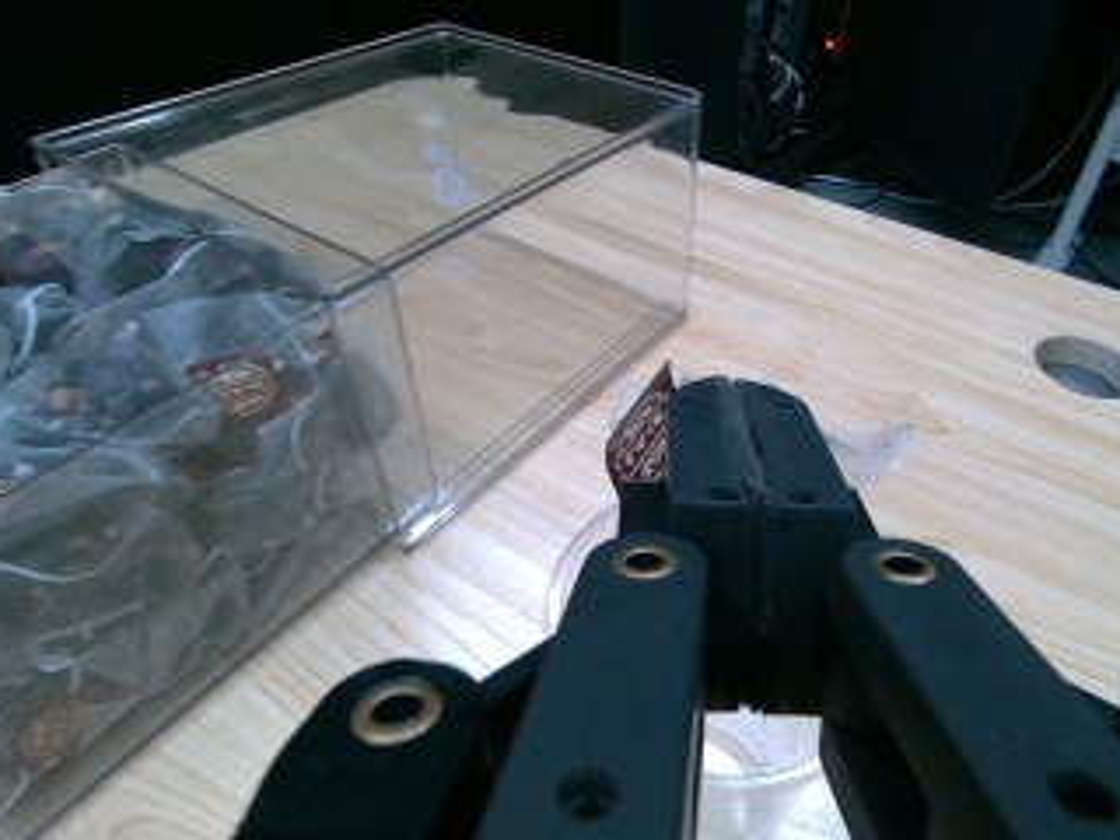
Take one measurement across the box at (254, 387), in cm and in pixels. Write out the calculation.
Real size ≈ 18.1 cm
Edges: (63, 131), (373, 546)
Size in the image = √((373 - 63)² + (546 - 131)²) = 518 px
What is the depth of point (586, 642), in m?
0.064
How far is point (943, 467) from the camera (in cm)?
31.9
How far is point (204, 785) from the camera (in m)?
0.210
